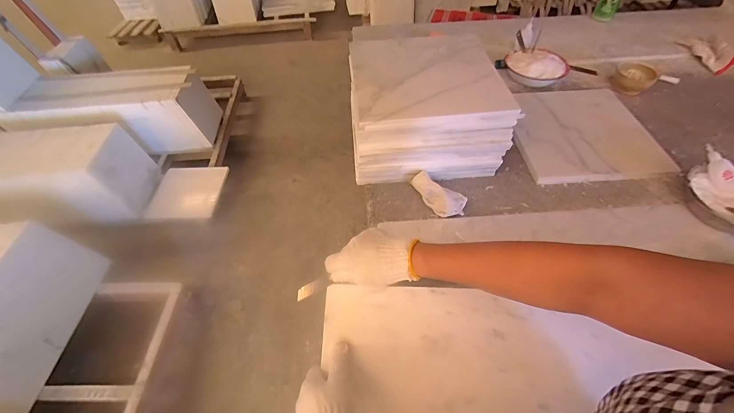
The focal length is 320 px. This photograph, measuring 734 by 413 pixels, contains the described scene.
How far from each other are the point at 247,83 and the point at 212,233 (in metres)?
1.520

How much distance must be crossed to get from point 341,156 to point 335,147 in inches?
3.39

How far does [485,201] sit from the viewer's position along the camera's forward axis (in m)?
0.661

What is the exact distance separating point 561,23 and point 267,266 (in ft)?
4.757

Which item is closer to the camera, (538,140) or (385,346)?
(385,346)

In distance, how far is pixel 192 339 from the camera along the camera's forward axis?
1155mm

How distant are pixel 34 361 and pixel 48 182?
605mm

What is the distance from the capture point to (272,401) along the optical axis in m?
1.103

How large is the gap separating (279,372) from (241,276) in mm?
413

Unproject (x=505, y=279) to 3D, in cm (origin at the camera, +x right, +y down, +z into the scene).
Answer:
(15.6, 8.2, 35.9)

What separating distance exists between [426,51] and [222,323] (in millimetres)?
1173

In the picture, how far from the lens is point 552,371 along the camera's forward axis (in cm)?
45.2

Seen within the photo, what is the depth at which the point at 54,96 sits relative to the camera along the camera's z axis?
145.1 centimetres

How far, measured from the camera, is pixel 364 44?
73.7 cm

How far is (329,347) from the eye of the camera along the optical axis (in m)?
0.453

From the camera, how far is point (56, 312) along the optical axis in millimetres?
1058

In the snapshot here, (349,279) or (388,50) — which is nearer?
(349,279)

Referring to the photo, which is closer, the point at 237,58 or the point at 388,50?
the point at 388,50

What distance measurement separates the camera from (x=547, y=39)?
3.444 ft

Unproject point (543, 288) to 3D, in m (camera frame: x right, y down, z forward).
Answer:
(0.187, 0.088, 0.340)

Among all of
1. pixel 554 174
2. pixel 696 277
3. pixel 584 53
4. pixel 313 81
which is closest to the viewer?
pixel 696 277

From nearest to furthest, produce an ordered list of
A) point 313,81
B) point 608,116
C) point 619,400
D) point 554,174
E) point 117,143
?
1. point 619,400
2. point 554,174
3. point 608,116
4. point 117,143
5. point 313,81

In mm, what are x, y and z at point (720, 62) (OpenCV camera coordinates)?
(1036, -421, 936)
